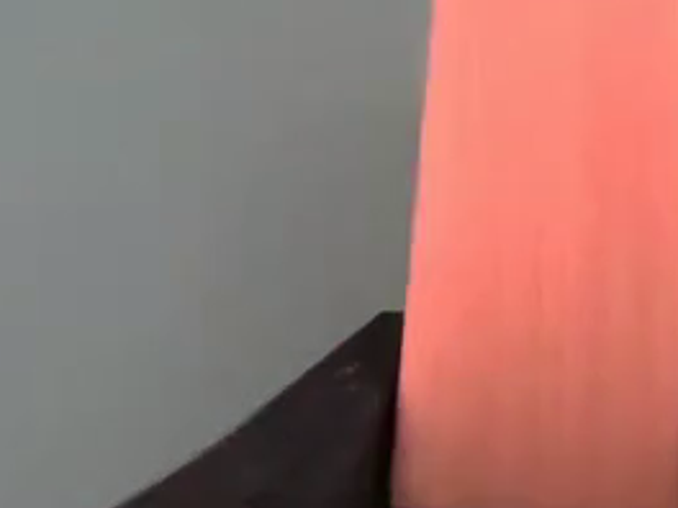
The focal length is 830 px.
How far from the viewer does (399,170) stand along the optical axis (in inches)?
4.34

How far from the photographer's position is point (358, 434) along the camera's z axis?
75 millimetres

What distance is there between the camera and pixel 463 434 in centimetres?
7.8

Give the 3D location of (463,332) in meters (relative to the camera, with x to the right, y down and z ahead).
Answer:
(0.012, 0.008, 0.081)

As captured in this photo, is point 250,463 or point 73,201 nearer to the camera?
point 250,463

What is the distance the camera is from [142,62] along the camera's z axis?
119 mm

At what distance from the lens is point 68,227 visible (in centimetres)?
11.4

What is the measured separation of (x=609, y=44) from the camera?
84 millimetres

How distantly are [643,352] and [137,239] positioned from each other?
6.6cm

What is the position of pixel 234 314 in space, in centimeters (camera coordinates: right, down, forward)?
(-1.3, 0.8, 10.8)

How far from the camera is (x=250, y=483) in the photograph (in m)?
0.07

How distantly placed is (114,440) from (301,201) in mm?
37

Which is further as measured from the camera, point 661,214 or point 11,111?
point 11,111

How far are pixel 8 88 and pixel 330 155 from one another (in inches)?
1.81

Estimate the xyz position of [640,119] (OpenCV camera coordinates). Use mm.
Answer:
(31, -14, 82)

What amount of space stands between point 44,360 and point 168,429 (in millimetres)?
18

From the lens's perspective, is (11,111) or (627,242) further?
(11,111)

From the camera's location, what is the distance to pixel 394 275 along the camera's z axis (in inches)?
4.19

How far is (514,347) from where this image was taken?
0.08 metres

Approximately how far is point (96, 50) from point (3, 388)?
0.155 ft

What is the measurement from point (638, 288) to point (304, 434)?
3.4 centimetres
